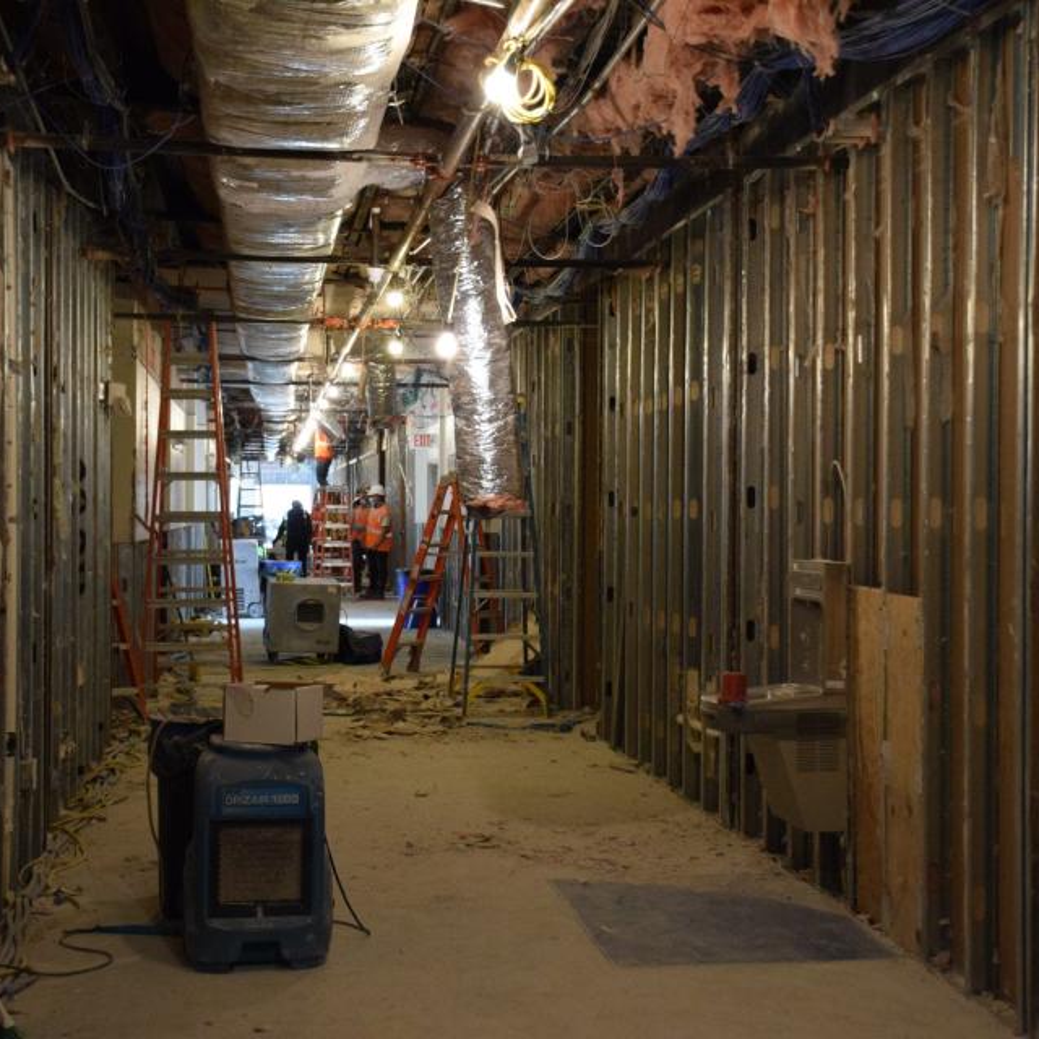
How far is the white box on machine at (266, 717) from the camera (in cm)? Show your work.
Edge pixels: (222, 714), (323, 714)
Real span ≈ 35.6 cm
Apparent span = 323 − 222 = 101 px
Focal length ≈ 1380 px
Depth = focal length × real span / apparent span = 1380 × 35.6 / 101 = 486.4 cm
